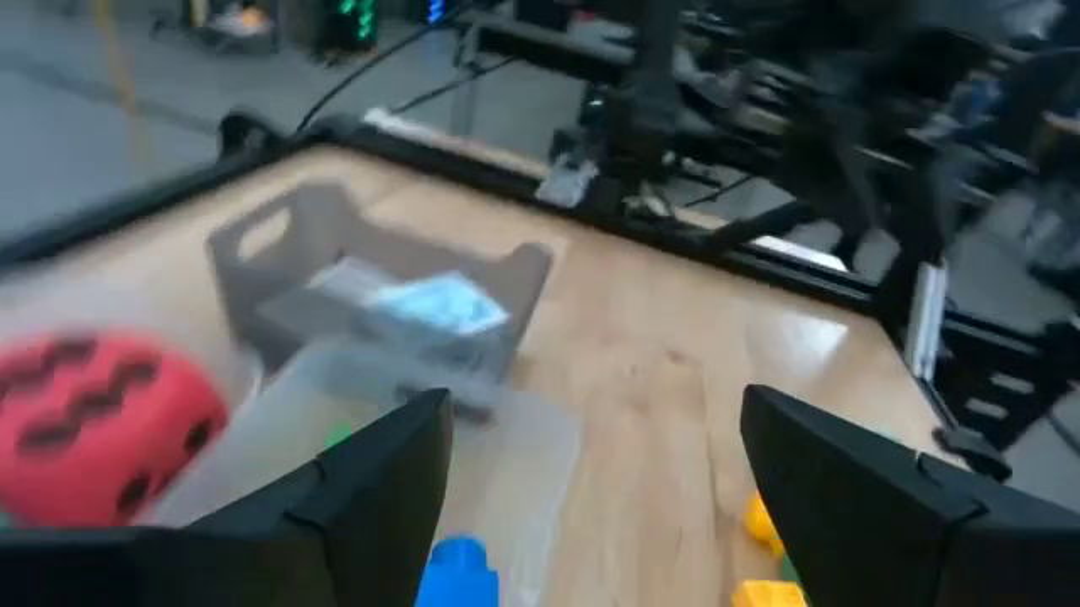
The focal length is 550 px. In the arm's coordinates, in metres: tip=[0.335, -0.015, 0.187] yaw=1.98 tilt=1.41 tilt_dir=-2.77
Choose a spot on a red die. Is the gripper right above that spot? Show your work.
Red die: pixel (102, 420)
Going straight down, the gripper lands: below the image
Gap right in the image ≈ -0.153 m
Gap up in the image ≈ 0.067 m
Image right, in the arm's axes = (cos(yaw), sin(yaw)) = (cos(1.98), sin(1.98)) = (-0.398, 0.917)
Image up, in the arm's axes = (-sin(yaw), cos(yaw)) = (-0.917, -0.398)
Move = gap right × image right + gap up × image up = -0.153 × (-0.398, 0.917) + 0.067 × (-0.917, -0.398) = (-0.001, -0.167) m
New position = tip + move = (0.335, -0.015) + (-0.001, -0.167) = (0.334, -0.182) m
Length of the move = √((-0.001)² + (-0.167)²) = 0.167 m
Lined up (within 0.02 m)? 0.167 ≥ 0.02, so no
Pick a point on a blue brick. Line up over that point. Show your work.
Blue brick: pixel (456, 570)
Going straight down, the gripper lands: below the image
Gap right in the image ≈ -0.008 m
Gap up in the image ≈ 0.064 m
Image right, in the arm's axes = (cos(yaw), sin(yaw)) = (cos(1.98), sin(1.98)) = (-0.398, 0.917)
Image up, in the arm's axes = (-sin(yaw), cos(yaw)) = (-0.917, -0.398)
Move = gap right × image right + gap up × image up = -0.008 × (-0.398, 0.917) + 0.064 × (-0.917, -0.398) = (-0.056, -0.033) m
New position = tip + move = (0.335, -0.015) + (-0.056, -0.033) = (0.279, -0.048) m
Length of the move = √((-0.056)² + (-0.033)²) = 0.065 m
Already lined up (within 0.02 m)? 0.065 ≥ 0.02, so no
